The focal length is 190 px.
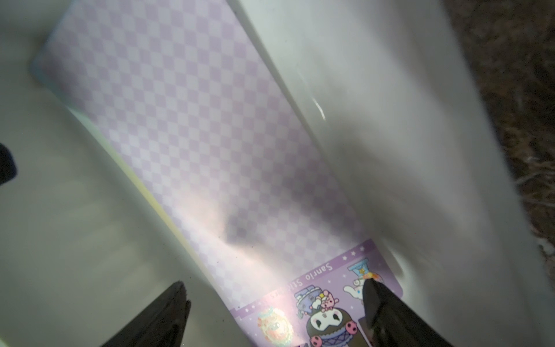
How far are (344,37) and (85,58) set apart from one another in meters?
0.135

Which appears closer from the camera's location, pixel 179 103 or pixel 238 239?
pixel 179 103

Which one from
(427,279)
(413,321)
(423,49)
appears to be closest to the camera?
(413,321)

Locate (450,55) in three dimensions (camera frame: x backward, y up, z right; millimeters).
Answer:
(-89, 52, 80)

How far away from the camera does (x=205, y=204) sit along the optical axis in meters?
0.122

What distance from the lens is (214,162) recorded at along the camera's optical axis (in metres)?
0.113

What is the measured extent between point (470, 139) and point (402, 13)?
6.5 centimetres

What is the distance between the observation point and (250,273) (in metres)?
0.132

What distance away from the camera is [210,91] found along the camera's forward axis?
0.335 ft

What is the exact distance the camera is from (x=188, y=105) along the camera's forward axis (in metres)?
0.105

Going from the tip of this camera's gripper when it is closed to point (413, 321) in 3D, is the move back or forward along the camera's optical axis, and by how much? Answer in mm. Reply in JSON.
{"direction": "back", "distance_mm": 28}

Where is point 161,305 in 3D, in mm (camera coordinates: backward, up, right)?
(-75, -46, -44)

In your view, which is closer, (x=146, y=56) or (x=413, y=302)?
(x=146, y=56)

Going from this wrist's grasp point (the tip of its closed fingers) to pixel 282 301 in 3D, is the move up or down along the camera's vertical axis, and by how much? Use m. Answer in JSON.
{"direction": "down", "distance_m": 0.027}

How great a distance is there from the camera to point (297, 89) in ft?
0.322

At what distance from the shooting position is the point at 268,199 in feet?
0.384

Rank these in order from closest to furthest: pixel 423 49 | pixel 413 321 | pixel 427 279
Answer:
pixel 413 321 < pixel 423 49 < pixel 427 279

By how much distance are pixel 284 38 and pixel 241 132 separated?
47mm

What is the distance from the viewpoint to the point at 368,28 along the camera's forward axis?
3.49 inches

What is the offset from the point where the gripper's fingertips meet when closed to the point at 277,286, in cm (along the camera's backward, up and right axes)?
(-3.5, -1.7, 0.1)

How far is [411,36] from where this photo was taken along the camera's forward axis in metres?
0.088

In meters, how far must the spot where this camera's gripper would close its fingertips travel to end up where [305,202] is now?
0.045

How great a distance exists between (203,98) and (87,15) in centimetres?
6.8

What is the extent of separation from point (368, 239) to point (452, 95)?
8.0 cm

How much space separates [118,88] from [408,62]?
0.149 m

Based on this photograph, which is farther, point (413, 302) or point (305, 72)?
point (413, 302)

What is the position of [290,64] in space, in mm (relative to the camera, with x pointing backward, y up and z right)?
(-95, 52, 8)
